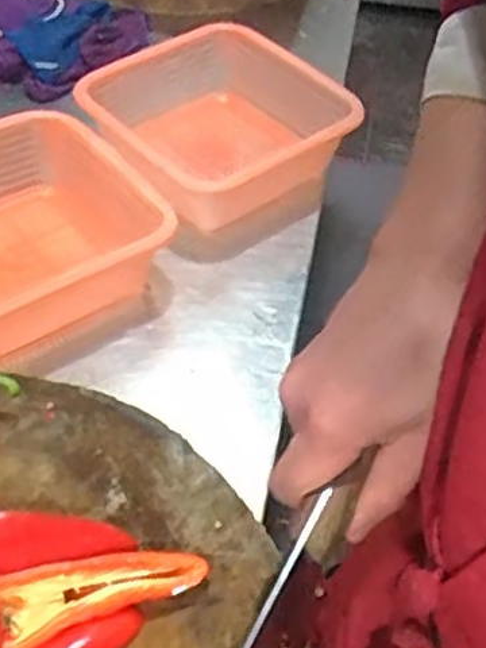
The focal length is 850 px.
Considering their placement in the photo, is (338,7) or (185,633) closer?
(185,633)

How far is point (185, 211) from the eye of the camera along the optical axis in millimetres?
731

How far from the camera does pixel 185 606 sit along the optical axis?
0.47m

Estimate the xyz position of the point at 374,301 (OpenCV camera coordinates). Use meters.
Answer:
(0.056, -0.009, 0.360)

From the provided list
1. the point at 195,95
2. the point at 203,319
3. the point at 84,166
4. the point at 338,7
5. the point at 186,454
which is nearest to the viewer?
the point at 186,454

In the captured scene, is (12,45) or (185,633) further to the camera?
(12,45)

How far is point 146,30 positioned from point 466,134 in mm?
701

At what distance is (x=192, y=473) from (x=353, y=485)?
182 mm

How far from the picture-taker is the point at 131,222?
76.2 centimetres

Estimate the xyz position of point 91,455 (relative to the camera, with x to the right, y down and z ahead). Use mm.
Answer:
(-95, 82, 531)

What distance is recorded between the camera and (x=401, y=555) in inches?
17.14

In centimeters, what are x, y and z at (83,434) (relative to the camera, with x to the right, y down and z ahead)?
(-10.2, 7.0, 53.9)

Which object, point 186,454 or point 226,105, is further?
point 226,105

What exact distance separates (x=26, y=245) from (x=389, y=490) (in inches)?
18.71

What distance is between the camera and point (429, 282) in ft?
1.17

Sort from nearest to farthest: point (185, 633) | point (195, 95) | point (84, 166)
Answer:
point (185, 633)
point (84, 166)
point (195, 95)

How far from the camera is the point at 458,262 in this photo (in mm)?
357

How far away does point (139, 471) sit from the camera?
0.52m

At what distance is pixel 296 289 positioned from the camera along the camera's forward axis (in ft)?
2.40

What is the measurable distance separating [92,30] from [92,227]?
1.004 ft

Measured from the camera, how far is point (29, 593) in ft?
1.47

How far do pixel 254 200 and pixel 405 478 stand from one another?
1.487 ft

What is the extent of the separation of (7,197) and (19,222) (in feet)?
0.09
